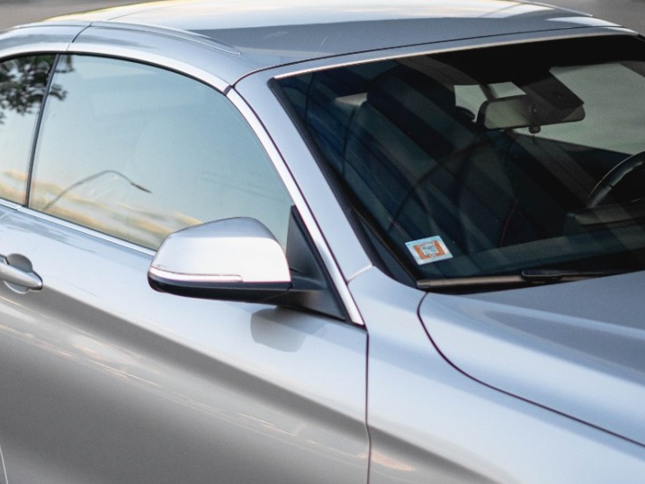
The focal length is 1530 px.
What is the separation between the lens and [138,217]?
362 centimetres

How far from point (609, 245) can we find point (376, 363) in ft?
2.18

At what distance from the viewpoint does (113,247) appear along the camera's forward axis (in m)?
3.58

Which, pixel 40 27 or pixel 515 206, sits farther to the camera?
pixel 40 27

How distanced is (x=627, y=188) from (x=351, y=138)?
0.68 meters

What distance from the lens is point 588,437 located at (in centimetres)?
257

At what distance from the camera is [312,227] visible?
315 centimetres

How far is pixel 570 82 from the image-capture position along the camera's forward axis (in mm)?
3763

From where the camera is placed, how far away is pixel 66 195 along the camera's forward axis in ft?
12.6

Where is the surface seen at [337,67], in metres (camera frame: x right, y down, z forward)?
(0.03, -0.40, 3.52)

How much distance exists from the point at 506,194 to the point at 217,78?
2.38 ft

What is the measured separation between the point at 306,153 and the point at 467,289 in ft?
1.59

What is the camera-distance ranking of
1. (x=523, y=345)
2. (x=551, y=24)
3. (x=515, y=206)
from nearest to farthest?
(x=523, y=345)
(x=515, y=206)
(x=551, y=24)

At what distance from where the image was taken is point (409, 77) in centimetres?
354

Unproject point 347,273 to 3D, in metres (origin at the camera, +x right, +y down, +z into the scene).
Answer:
(0.05, 0.06, 3.06)

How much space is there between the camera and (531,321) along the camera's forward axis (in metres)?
2.88

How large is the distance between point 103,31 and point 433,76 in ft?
3.21

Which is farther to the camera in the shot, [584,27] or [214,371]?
[584,27]

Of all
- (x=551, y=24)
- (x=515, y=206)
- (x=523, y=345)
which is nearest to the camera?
(x=523, y=345)

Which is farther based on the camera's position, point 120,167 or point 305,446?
point 120,167

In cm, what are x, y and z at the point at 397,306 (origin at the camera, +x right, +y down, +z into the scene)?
(14, 12, 297)

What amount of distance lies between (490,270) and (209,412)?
646 mm

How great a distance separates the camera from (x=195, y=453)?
320cm
